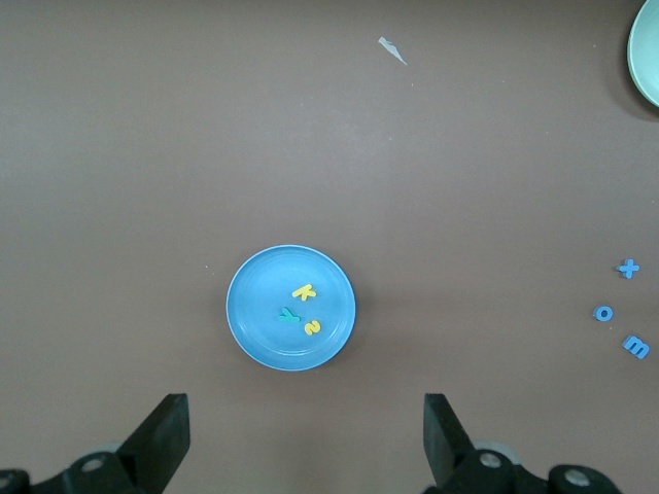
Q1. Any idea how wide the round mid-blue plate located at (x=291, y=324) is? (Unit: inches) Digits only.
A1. 7.8

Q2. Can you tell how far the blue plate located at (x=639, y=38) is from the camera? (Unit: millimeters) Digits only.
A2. 560

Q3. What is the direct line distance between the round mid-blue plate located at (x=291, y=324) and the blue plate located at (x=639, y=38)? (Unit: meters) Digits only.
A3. 0.652

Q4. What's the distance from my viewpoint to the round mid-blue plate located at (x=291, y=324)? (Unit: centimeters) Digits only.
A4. 62.9

